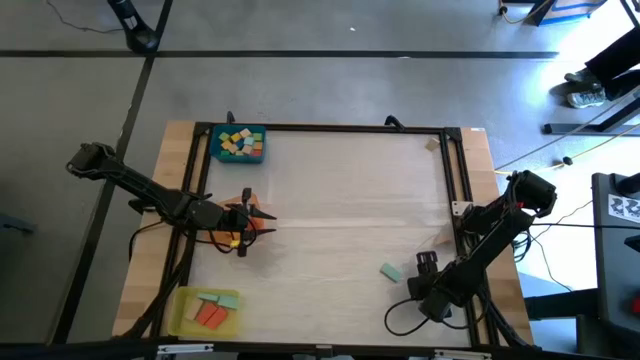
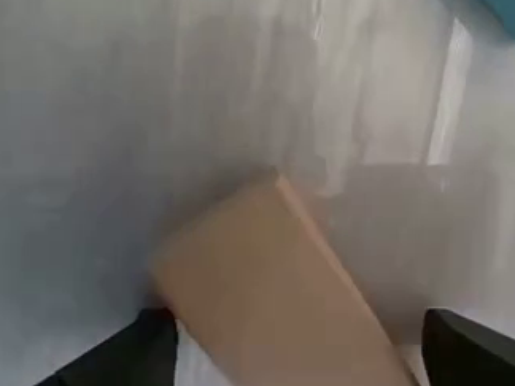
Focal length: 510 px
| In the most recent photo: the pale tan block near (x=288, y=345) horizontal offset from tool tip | 0.004 m left |
